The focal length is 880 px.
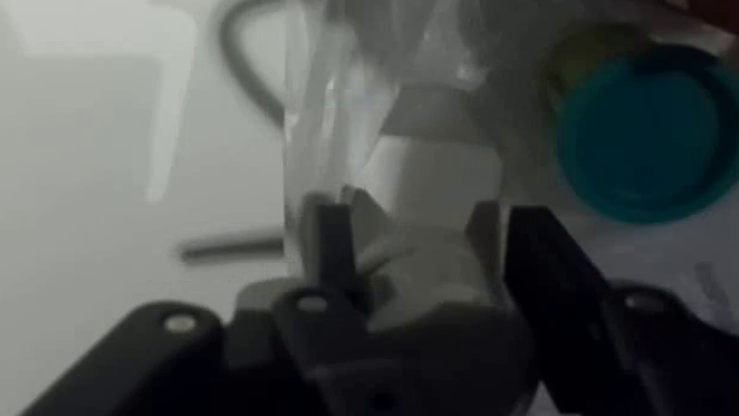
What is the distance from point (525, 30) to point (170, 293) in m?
0.16

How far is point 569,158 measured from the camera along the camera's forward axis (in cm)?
24.8

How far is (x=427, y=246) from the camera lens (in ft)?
0.53

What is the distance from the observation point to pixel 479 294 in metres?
0.15

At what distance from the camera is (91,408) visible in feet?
0.33

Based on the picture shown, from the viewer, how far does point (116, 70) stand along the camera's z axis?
0.29 meters

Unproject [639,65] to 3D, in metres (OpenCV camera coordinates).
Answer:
(0.070, -0.038, 0.240)

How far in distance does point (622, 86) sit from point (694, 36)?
2.09 inches

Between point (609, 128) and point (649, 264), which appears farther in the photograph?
point (649, 264)

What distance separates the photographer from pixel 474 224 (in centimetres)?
17.2

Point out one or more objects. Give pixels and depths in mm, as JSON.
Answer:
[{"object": "greyish bottle", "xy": [443, 337], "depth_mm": 145}]

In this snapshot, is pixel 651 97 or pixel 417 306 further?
pixel 651 97

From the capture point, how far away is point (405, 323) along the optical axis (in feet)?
0.47

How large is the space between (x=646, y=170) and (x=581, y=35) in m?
0.05

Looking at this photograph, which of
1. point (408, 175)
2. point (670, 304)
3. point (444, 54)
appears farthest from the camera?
point (444, 54)

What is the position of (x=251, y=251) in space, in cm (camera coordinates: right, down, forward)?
(-4.3, 1.5, 31.7)

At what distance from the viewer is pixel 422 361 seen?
5.67 inches

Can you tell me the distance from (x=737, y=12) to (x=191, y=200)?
7.13 inches
